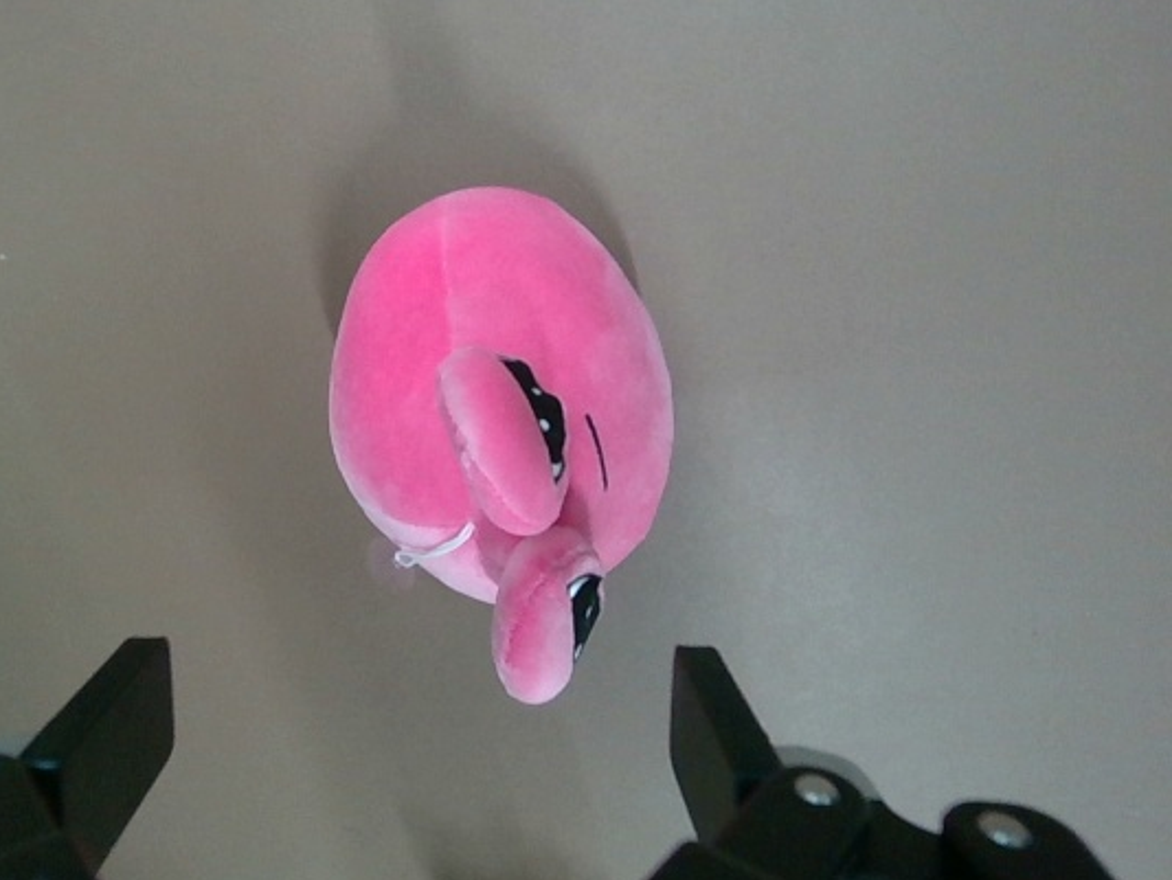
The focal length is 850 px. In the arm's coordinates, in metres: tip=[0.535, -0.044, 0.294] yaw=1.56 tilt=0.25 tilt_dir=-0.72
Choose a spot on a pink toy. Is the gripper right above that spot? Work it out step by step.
Pink toy: pixel (501, 415)
Going straight down, the gripper lands at: (494, 492)
Error right in the picture ~ 0.000 m
Error up in the picture ~ 0.020 m
Picture right, in the arm's axes = (cos(yaw), sin(yaw)) = (cos(1.56), sin(1.56)) = (0.011, 1.000)
Picture up, in the arm's axes = (-sin(yaw), cos(yaw)) = (-1.000, 0.011)
Move = error right * picture right + error up * picture up = 0.000 * (0.011, 1.000) + 0.020 * (-1.000, 0.011) = (-0.020, 0.000) m
Goal = tip + move = (0.535, -0.044) + (-0.020, 0.000) = (0.515, -0.044) m
Distance to move = sqrt((-0.020)**2 + 0.000**2) = 0.02000 m
Lined up (within 0.02 m)? 0.02000 >= 0.02, so no
